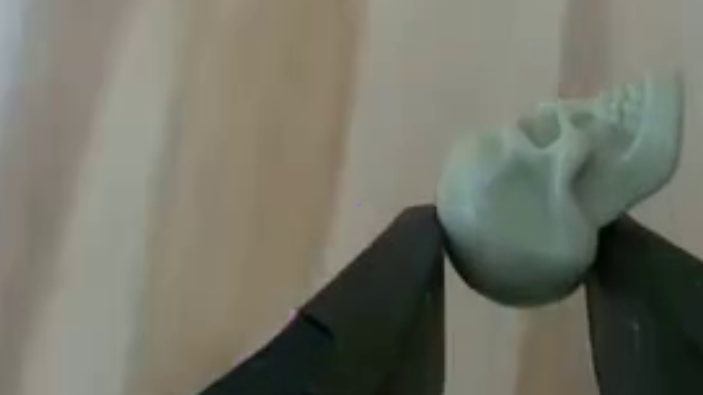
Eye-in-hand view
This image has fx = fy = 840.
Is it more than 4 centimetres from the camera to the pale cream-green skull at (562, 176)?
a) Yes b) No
a)
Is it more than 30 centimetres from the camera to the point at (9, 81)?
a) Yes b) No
b)
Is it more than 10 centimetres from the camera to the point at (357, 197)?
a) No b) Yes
b)
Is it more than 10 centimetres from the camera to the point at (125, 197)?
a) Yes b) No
a)
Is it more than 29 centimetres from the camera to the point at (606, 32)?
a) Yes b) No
b)
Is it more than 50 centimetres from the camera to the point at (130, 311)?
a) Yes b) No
b)
